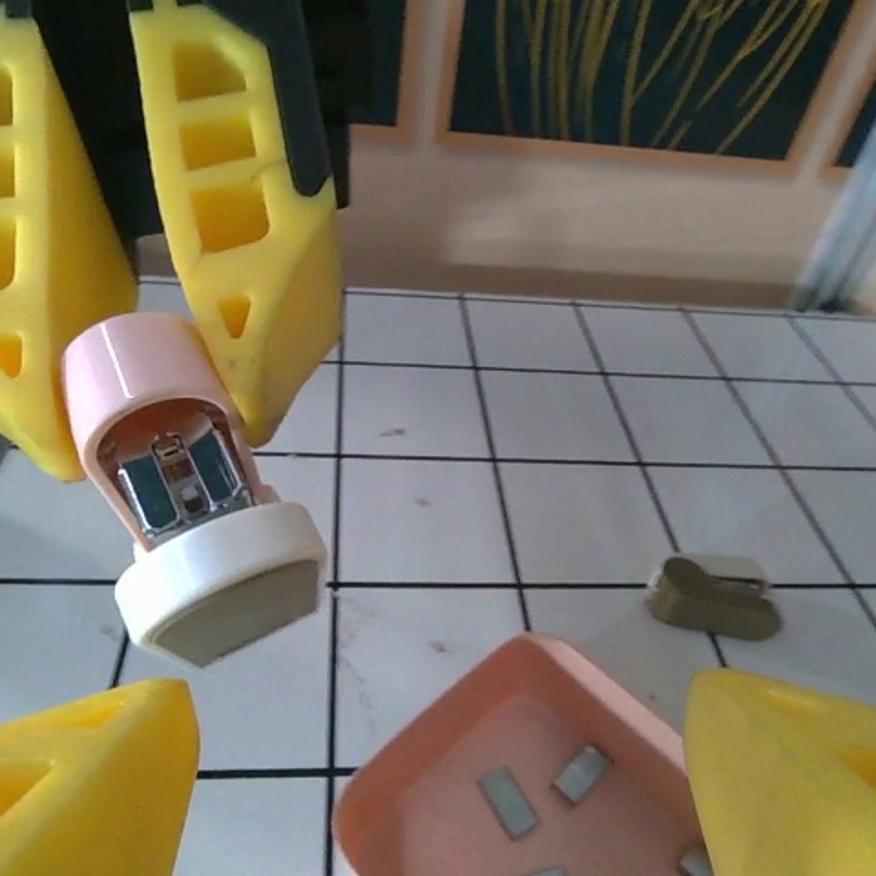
Q1. Give the two-axis move, ignoring depth, that centers the gripper on the staples. Answer in cm. Answer in a sentence.
A1. Aiming the tool tip at the staples without moving forward requires 3.4 cm right and 19.8 cm down.

Q2. Distance from the jaw tips to the staples along the approach axis (cm)? Answer in a sentence.
A2. Looking down the gripper's axis, the fingertips are behind the staples by 13.5 cm.

